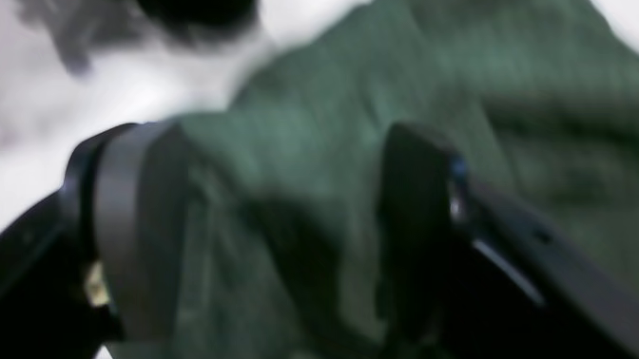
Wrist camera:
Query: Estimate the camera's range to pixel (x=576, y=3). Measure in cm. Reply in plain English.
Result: About 18.7 centimeters.
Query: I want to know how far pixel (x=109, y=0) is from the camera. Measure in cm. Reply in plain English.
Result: Somewhere near 23.4 centimeters.
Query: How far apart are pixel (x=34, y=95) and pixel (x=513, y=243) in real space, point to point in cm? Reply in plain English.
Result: Roughly 23.1 centimeters.
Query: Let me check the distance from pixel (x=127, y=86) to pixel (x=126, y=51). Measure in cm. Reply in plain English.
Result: Around 1.6 centimeters.
